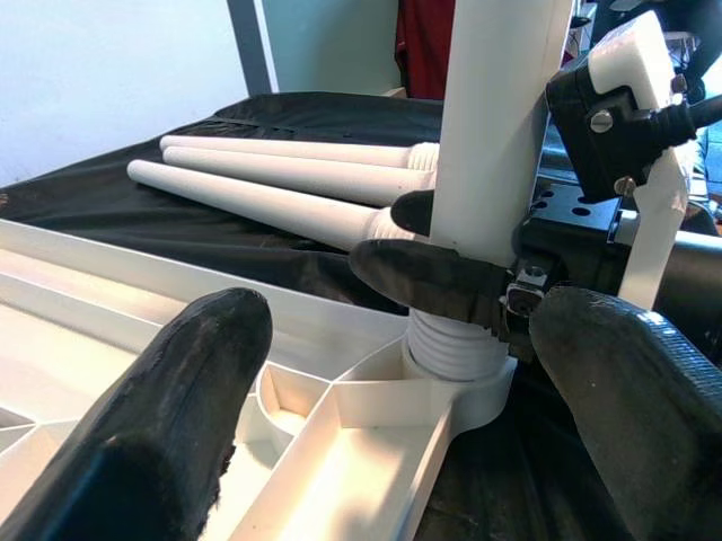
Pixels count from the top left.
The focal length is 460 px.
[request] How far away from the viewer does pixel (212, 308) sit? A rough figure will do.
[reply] around 3 inches
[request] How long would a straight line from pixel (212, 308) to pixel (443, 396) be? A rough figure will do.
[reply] around 5 inches
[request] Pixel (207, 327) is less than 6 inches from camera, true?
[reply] yep
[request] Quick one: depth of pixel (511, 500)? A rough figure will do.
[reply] around 7 inches
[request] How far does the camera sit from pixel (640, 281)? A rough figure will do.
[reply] around 5 inches
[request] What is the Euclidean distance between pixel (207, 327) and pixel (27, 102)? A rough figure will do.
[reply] around 29 inches
